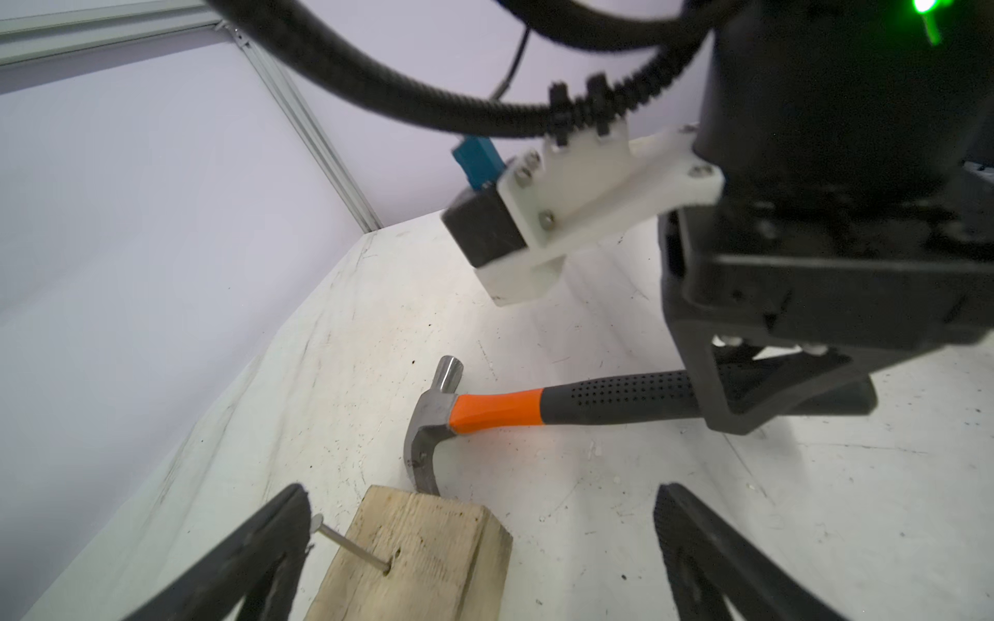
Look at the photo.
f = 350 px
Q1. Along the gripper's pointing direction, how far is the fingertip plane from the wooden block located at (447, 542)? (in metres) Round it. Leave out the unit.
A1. 0.04

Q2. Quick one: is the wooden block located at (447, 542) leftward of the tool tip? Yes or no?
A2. yes

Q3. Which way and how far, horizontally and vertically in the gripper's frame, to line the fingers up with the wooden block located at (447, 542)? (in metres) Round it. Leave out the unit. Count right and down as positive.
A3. (-0.02, 0.08)

